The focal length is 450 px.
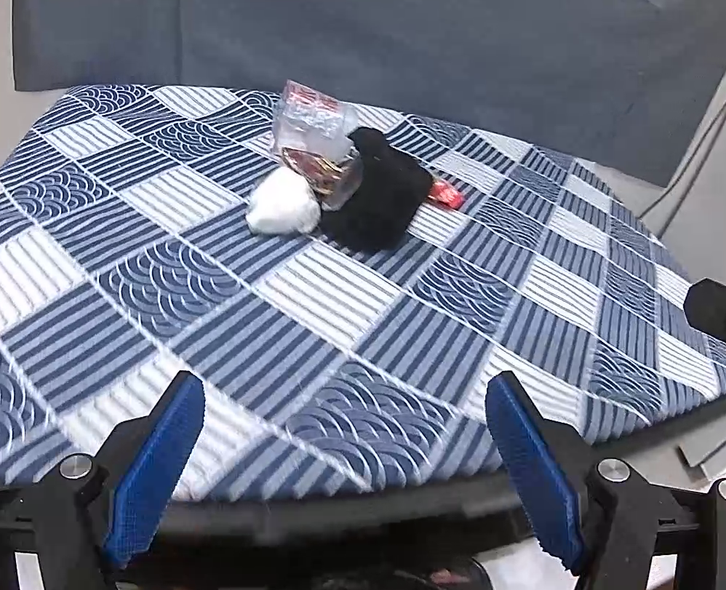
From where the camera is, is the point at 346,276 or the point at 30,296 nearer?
the point at 30,296

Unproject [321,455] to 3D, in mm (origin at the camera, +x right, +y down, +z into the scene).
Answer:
(-19, 76, 203)

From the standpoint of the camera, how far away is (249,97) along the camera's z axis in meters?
0.486

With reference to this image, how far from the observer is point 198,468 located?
0.594 ft

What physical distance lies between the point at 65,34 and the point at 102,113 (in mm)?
135

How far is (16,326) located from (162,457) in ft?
0.643

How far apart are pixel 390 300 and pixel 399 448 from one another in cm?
11.9

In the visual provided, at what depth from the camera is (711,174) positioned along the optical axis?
0.718 meters

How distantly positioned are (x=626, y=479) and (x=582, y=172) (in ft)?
2.244

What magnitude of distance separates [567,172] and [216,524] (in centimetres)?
64.2

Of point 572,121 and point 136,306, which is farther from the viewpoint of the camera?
point 572,121

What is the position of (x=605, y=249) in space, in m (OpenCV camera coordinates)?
(0.279, -0.048, 0.461)

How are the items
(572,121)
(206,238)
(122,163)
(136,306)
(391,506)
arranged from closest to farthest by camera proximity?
(391,506) < (136,306) < (206,238) < (122,163) < (572,121)

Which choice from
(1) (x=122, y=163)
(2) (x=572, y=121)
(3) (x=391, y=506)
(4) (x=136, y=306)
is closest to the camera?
(3) (x=391, y=506)

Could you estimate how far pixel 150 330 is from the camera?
0.235m

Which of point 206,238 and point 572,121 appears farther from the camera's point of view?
point 572,121

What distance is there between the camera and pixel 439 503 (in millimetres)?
208

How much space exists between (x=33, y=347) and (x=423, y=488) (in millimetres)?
221

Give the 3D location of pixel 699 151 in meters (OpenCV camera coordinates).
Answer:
(0.711, -0.283, 0.713)

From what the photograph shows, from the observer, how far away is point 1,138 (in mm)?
444

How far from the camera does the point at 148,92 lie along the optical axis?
17.43 inches

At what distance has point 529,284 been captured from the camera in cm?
36.8

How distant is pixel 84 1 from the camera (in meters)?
0.362
